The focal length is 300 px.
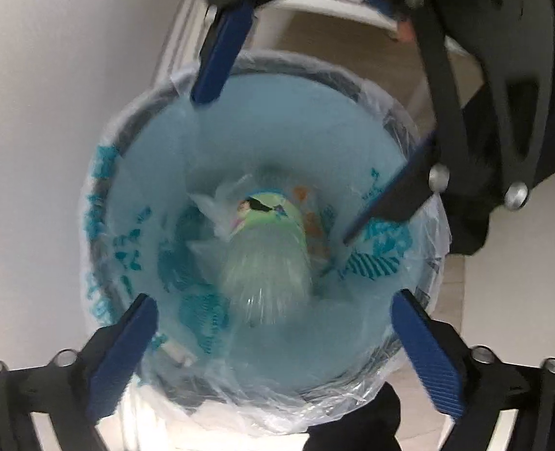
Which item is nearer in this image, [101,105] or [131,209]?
[131,209]

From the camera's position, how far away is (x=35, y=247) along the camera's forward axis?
0.570ft

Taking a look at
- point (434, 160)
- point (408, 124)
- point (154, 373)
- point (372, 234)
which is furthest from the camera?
point (372, 234)

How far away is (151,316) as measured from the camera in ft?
0.327

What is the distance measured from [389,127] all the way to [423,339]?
163mm

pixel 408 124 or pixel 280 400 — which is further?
pixel 408 124

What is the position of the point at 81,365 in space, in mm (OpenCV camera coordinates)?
(-54, 39, 62)

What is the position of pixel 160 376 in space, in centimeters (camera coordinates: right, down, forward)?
(-6.9, 9.0, 15.1)

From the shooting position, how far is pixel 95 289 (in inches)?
5.93

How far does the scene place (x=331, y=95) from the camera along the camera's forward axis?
0.209 meters

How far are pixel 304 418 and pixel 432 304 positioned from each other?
0.346ft

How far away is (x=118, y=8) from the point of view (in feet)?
0.744

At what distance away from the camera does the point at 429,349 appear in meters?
0.076

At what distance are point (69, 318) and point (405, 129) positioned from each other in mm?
325

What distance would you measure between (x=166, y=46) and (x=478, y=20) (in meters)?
0.474

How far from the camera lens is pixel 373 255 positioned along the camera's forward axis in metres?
0.237

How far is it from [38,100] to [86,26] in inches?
3.70

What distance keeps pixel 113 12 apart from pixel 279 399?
37.6 cm

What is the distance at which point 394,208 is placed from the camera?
12.0cm

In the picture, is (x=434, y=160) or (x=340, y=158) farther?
(x=340, y=158)

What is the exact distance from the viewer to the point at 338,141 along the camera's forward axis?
0.245m

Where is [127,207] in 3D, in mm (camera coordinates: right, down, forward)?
(-110, -13, 198)

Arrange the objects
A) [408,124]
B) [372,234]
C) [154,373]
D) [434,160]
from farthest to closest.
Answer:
1. [372,234]
2. [408,124]
3. [154,373]
4. [434,160]
